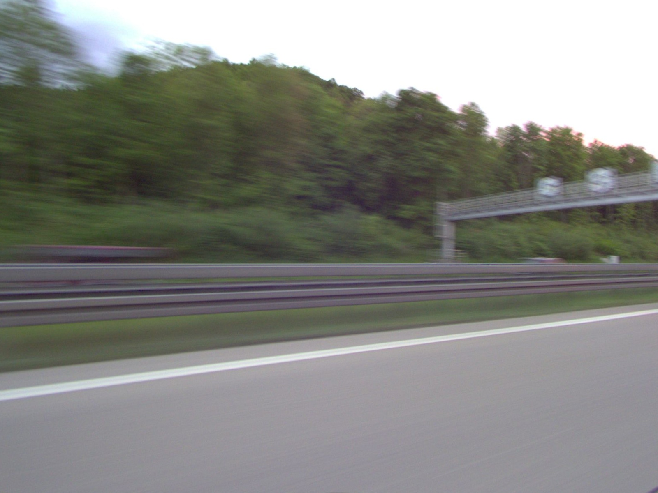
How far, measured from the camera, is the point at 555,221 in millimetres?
73748

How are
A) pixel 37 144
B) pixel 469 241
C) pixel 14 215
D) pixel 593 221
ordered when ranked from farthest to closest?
pixel 593 221, pixel 469 241, pixel 37 144, pixel 14 215

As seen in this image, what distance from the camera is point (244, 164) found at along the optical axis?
1910 inches

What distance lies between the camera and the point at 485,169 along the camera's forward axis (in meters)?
62.2

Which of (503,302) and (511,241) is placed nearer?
(503,302)

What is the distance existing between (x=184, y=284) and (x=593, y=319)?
29.3ft

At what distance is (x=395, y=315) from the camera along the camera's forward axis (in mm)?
8359

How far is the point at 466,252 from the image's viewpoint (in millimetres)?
45608

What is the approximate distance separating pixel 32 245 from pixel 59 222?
2.05 meters

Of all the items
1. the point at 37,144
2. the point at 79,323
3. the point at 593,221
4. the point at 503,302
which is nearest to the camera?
the point at 79,323

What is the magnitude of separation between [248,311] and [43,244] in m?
25.6

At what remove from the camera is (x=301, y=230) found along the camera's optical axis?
37299 millimetres

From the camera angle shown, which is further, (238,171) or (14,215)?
(238,171)

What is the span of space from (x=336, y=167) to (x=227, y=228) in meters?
20.2

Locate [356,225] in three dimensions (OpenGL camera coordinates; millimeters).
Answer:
(2599, 1878, -37778)

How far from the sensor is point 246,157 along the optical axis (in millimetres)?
46452

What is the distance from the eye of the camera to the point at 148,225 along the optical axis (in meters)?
28.6

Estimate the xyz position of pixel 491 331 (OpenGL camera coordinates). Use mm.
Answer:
(2976, -1500, -7312)

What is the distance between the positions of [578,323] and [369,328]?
440 centimetres

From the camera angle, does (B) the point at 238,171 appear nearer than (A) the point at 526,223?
Yes

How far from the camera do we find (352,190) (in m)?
56.5

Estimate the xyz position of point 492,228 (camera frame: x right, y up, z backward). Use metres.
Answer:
(22.41, 2.34, -54.92)

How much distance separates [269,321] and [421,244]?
36.6m
